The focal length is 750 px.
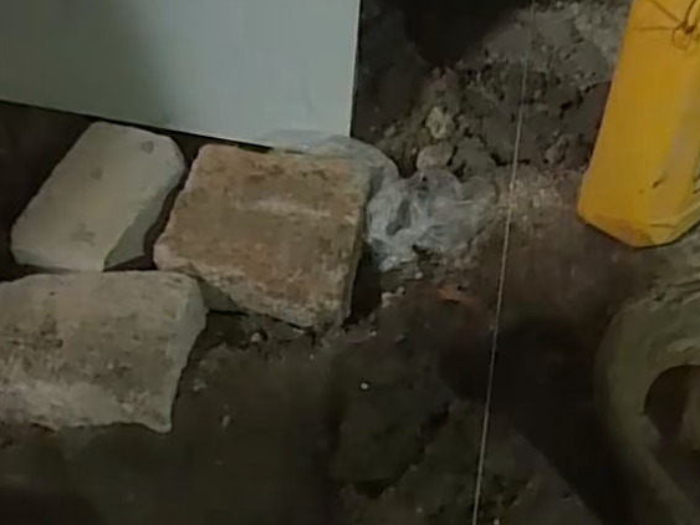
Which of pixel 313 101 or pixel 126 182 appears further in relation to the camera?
pixel 313 101

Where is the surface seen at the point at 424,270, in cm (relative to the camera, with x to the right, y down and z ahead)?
(8.0, 0.8, 79.3)

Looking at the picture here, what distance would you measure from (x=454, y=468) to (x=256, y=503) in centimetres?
15.9

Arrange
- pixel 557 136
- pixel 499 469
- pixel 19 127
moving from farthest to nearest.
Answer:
pixel 19 127, pixel 557 136, pixel 499 469

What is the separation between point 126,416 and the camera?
66.0 cm

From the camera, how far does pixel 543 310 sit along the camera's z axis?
73.4 cm

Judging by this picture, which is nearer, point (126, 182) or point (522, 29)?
point (126, 182)

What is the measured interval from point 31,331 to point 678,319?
0.56m

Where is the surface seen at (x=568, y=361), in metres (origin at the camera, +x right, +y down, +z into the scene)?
(0.204, 0.092, 0.687)

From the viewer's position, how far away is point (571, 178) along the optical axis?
84.4 cm

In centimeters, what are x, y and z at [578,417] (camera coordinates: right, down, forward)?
(19.8, 13.4, 63.9)

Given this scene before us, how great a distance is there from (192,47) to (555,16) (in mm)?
579

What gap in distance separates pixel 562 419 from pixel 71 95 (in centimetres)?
108.8

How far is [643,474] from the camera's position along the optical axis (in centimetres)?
45.4

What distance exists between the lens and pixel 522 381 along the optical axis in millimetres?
677

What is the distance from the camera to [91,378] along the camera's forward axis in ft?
2.17

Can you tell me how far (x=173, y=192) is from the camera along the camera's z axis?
33.17 inches

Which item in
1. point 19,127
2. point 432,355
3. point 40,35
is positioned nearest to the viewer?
point 432,355

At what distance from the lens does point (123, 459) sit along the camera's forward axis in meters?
0.65

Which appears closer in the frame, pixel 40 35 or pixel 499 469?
pixel 499 469

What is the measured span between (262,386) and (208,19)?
702mm

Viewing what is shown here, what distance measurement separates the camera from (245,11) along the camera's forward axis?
3.730 ft

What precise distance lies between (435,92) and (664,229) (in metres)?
0.42
